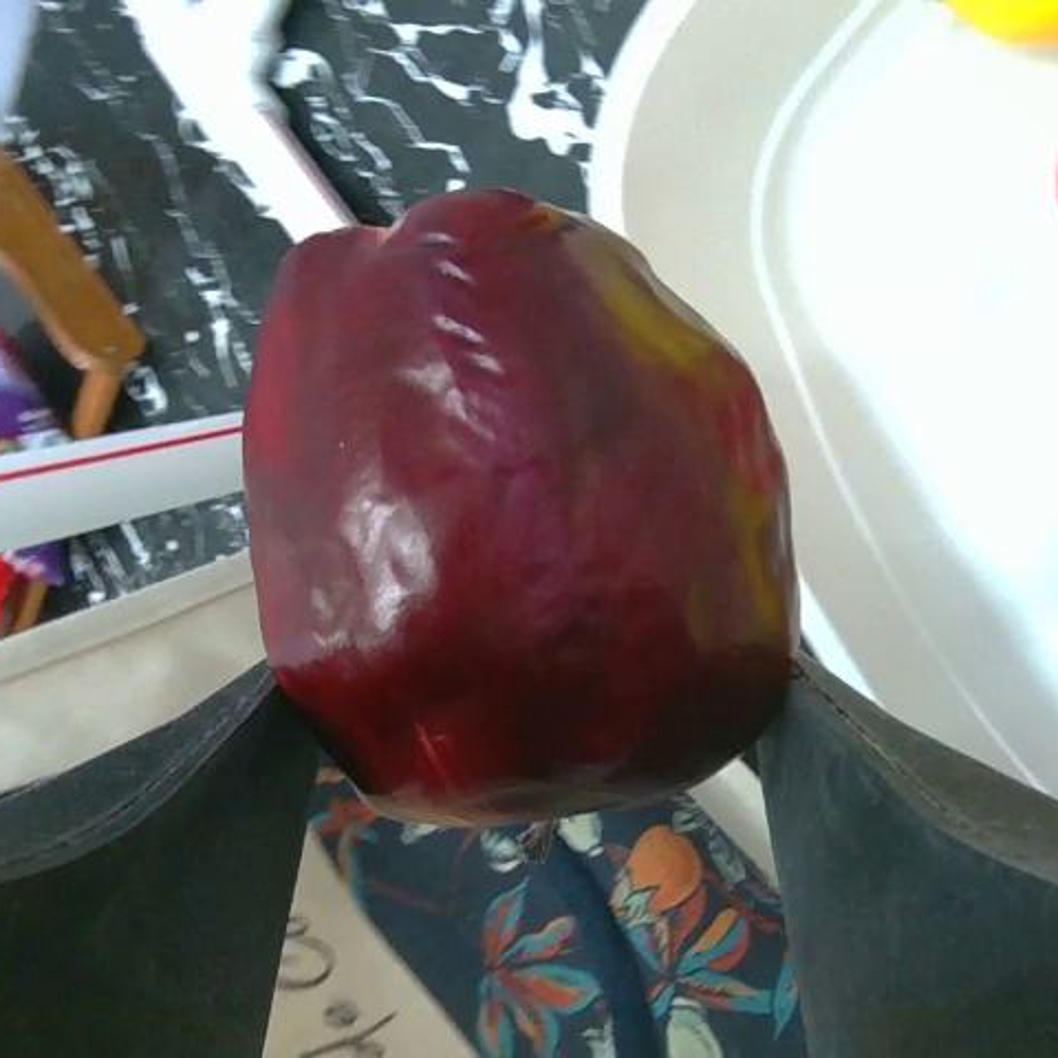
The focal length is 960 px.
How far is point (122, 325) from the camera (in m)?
0.538
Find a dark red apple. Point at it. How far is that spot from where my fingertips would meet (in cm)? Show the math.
Where the fingertips would meet: at (540, 662), depth ≈ 14.9 cm
Dark red apple: at (521, 508), depth ≈ 9.9 cm
Forward = object depth − fingertip depth = 9.9 − 14.9 = -5.0 cm
Right of the fingertips ≈ -0.1 cm
Down from the fingertips ≈ -2.2 cm
Total distance = √(forward² + right² + down²) = √((-5.0)² + (-0.1)² + (-2.2)²) = 5.5 cm
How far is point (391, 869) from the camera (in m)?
0.292
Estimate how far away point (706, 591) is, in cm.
10.9
